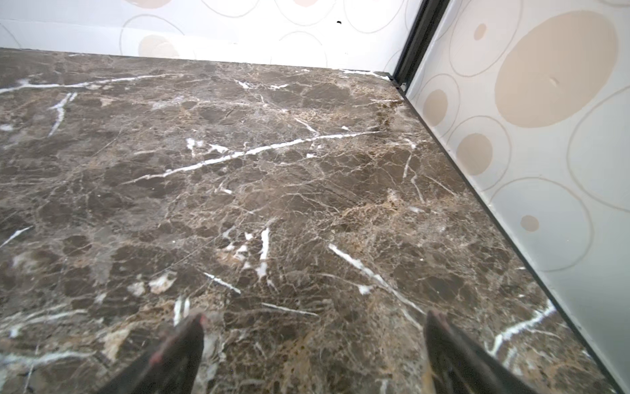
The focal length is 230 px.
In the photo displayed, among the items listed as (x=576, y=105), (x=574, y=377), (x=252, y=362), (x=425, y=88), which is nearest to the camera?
(x=252, y=362)

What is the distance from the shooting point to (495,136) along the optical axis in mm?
300

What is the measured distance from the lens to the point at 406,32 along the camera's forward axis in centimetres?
40.4

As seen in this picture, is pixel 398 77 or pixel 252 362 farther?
pixel 398 77

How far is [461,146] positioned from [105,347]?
1.445ft

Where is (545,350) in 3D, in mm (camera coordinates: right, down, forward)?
(170, 106, 167)

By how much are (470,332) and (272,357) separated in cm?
14.3

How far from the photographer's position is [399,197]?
0.23 m

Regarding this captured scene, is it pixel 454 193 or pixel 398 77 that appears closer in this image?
pixel 454 193

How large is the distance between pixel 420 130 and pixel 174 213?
1.011 feet

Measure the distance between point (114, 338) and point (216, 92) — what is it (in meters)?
0.26

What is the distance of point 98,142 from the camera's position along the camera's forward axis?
21.4cm

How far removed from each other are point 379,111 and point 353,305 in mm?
256

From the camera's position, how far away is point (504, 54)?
11.28 inches

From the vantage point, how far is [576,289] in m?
0.23

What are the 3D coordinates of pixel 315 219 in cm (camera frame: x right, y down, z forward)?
(0.0, 1.9, 20.2)

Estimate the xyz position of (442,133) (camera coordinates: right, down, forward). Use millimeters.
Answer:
(217, -101, 383)

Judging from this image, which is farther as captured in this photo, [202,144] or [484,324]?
[202,144]

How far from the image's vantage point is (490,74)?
11.93 inches

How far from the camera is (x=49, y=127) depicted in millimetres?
216

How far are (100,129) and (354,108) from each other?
294 mm

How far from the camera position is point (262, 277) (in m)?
0.17

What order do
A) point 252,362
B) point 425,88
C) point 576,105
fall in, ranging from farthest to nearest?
point 425,88 > point 576,105 > point 252,362
